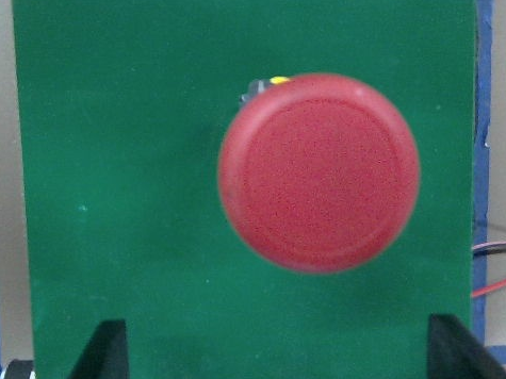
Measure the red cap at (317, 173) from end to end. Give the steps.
Physical size ≈ 6.3 cm
Edges: (218, 173), (419, 173)
Apparent size = 419 - 218 = 201 px
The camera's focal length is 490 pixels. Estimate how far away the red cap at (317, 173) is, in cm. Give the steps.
Distance = focal length * physical size / apparent size = 490 * 6.3 / 201 = 15.4 cm
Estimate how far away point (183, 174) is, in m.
0.163
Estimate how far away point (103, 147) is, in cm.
16.1
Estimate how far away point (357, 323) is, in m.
0.168
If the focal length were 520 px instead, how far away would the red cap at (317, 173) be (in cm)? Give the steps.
Distance = focal length * physical size / apparent size = 520 * 6.3 / 201 = 16.3 cm
